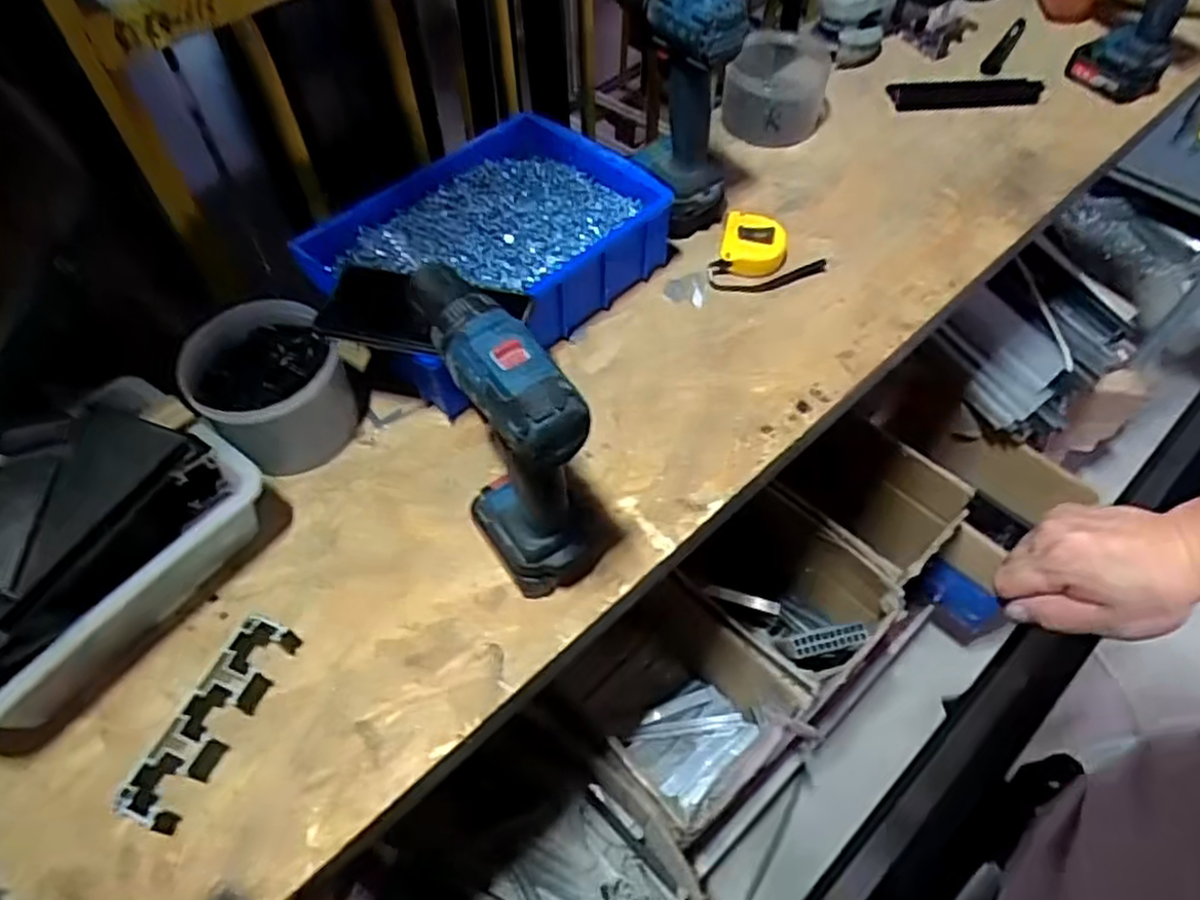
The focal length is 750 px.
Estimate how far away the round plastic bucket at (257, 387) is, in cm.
61.9
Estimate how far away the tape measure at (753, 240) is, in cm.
74.4
